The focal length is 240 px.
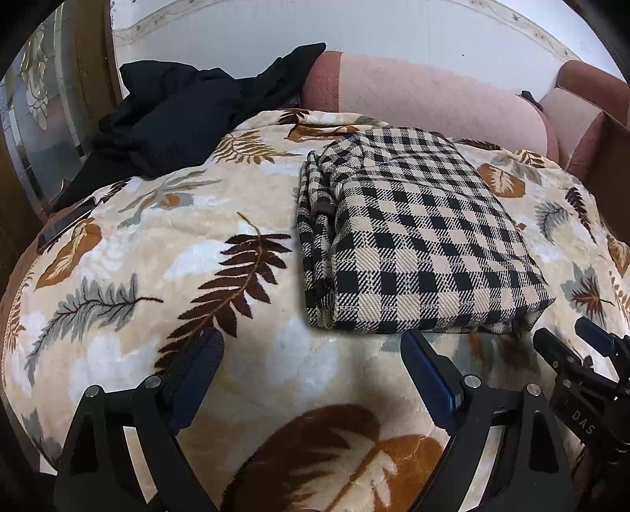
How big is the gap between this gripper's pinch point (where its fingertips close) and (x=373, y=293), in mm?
38

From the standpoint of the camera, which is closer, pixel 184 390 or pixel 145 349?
pixel 184 390

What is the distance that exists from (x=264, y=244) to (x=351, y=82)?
48.1cm

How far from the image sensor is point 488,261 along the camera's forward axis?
145mm

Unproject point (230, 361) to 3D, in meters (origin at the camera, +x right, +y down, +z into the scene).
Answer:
(-0.056, 0.065, 0.148)

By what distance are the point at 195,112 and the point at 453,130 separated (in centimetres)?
56.3

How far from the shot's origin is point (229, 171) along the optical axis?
12.56 inches

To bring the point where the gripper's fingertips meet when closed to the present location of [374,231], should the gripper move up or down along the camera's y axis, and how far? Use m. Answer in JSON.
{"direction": "up", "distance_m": 0.056}

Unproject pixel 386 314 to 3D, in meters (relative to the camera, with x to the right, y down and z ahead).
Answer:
(0.042, 0.029, 0.132)

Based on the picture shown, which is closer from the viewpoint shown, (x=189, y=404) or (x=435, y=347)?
(x=189, y=404)

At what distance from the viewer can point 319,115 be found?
1.456ft

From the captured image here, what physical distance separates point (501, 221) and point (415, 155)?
0.469 ft

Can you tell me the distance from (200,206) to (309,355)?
0.210m

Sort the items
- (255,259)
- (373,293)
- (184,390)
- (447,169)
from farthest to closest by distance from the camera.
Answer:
(447,169), (255,259), (373,293), (184,390)

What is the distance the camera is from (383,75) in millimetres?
429

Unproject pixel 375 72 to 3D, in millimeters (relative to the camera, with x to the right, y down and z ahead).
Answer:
(147, -456, 430)

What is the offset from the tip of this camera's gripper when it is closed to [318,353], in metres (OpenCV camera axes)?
(0.003, 0.024, 0.024)

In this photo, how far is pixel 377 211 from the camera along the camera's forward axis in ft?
0.557

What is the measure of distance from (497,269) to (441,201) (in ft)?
0.259

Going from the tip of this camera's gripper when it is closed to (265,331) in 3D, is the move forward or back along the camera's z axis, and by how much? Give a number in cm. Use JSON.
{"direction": "forward", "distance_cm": 3.5}

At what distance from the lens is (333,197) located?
8.37 inches

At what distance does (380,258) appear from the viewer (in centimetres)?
14.1

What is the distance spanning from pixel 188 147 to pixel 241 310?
0.326 metres

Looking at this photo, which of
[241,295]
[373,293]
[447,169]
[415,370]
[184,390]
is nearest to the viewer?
[184,390]

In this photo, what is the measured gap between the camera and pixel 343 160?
0.823 ft

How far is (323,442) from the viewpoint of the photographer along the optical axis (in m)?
0.111
